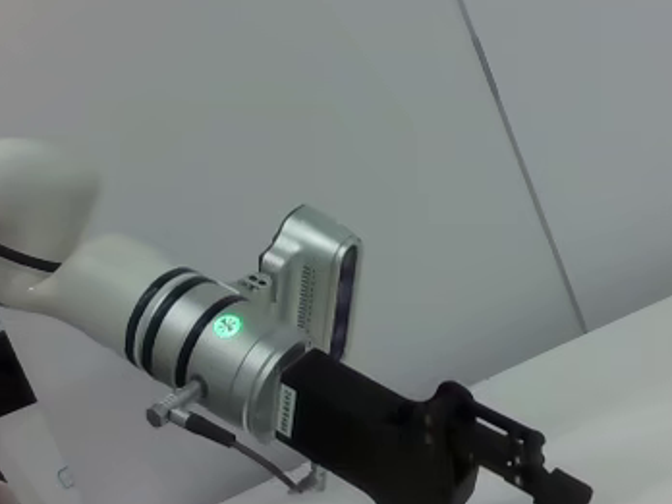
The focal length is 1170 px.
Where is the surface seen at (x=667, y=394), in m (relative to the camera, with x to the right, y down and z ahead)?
(0.200, 0.086, 0.709)

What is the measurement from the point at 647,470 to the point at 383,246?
0.347 meters

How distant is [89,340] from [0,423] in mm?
1116

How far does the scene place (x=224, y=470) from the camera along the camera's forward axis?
0.878 m

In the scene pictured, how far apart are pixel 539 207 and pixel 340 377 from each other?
420 millimetres

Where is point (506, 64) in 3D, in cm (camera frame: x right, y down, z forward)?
(13.5, -14.8, 92.0)

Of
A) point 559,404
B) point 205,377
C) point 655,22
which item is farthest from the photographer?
point 655,22

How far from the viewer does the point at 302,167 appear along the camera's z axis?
900 millimetres

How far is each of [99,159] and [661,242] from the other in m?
0.454

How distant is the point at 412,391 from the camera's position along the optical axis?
3.081 feet

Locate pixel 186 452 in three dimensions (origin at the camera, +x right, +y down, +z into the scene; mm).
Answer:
(-111, 149, 871)

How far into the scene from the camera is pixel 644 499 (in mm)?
592

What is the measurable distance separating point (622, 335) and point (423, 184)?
193mm

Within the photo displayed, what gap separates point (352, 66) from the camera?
0.898 meters

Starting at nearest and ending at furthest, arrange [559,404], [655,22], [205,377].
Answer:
1. [205,377]
2. [559,404]
3. [655,22]

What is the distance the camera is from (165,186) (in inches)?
34.53

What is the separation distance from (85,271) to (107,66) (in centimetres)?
27.6

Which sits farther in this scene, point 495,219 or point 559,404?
point 495,219

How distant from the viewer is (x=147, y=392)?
0.863 metres

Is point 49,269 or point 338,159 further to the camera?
point 338,159

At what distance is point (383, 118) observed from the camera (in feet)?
2.981

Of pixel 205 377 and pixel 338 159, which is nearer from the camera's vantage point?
pixel 205 377

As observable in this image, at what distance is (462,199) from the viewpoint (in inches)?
36.59
